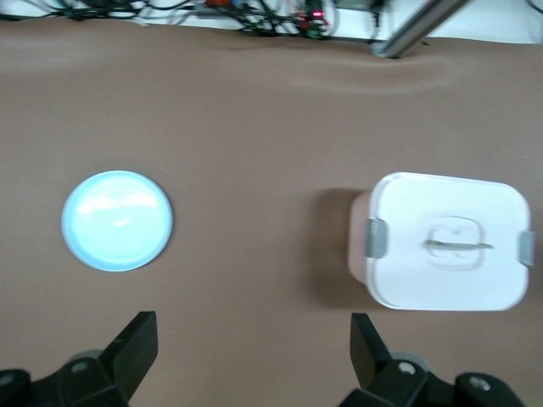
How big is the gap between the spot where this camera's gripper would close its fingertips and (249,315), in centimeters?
52.3

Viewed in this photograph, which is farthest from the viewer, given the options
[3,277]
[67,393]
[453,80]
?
[453,80]

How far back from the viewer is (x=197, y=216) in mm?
648

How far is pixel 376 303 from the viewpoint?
71.5 cm

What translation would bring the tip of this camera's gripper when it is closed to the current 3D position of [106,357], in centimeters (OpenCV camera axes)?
(-4.9, -0.9, -4.8)

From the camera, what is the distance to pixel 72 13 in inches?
23.98

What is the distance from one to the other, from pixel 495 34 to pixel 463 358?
78.9cm

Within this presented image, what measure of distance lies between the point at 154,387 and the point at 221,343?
144 mm

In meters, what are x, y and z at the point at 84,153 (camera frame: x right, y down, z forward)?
(-0.355, -0.100, 0.611)

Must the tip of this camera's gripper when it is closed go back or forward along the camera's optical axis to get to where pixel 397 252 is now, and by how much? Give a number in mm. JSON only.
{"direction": "forward", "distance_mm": 396}

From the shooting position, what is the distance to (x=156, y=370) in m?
0.622

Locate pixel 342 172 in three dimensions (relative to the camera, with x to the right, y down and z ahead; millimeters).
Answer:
(147, -75, 710)

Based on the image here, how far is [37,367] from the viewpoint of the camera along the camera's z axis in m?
0.584

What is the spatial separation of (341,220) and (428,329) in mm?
322

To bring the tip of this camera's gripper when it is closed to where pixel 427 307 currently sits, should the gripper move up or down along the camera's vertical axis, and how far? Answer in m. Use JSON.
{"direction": "down", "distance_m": 0.113}

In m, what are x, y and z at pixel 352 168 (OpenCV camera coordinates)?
(0.170, -0.084, 0.715)

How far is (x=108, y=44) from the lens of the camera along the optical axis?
625 millimetres

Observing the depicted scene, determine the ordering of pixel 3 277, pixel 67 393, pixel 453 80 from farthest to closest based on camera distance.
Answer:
pixel 453 80, pixel 3 277, pixel 67 393

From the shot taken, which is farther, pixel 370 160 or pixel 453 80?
pixel 453 80

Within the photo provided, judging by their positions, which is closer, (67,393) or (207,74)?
(67,393)

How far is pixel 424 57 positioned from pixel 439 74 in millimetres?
54

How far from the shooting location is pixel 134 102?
0.631 meters

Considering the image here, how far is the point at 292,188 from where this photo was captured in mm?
687

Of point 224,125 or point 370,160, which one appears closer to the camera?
point 224,125

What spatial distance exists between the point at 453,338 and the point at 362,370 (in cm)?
76.6

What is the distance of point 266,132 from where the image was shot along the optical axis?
0.680m

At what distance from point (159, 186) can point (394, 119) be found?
528mm
